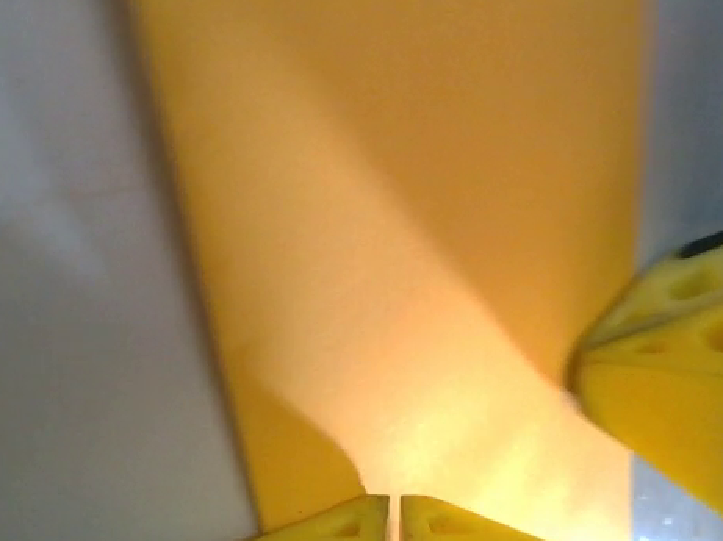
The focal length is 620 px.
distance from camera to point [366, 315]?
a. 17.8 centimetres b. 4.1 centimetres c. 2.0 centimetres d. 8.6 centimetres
d.
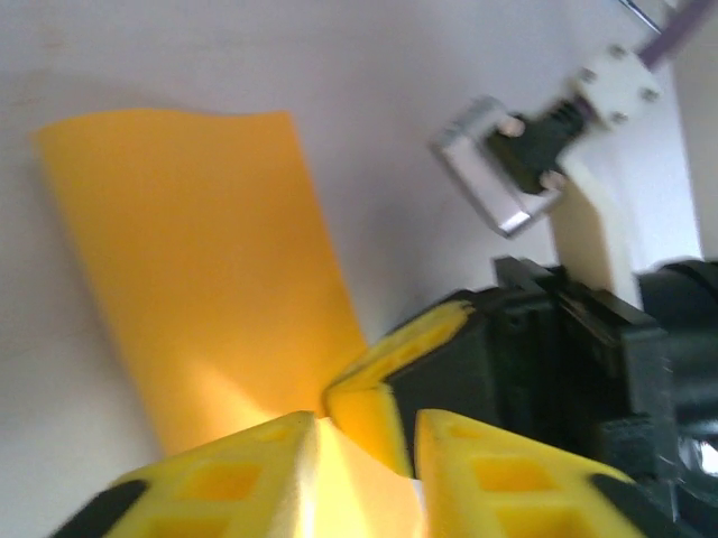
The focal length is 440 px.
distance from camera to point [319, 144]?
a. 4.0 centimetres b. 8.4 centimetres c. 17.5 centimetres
c.
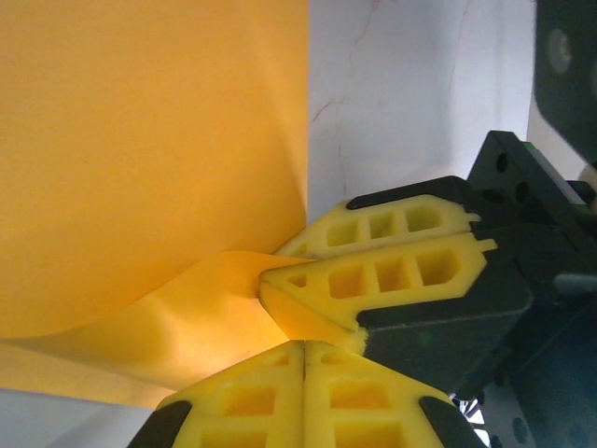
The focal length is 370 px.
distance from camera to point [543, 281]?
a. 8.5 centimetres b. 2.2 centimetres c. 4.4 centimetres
a.
